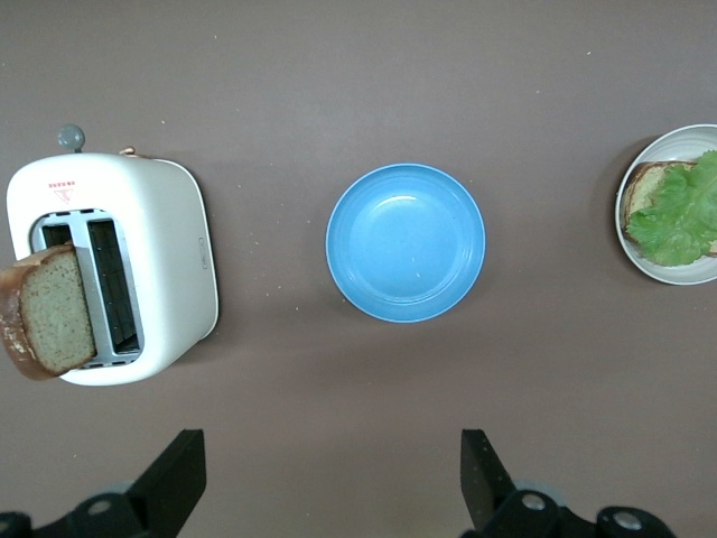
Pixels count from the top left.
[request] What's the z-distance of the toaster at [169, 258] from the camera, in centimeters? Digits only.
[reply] 42.8
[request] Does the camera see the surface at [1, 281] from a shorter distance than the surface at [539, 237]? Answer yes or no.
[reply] yes
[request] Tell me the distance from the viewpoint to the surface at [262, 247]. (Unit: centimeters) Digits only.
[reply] 56.1
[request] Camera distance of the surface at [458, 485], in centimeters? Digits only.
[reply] 62.4
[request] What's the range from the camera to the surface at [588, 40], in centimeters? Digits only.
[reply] 52.5
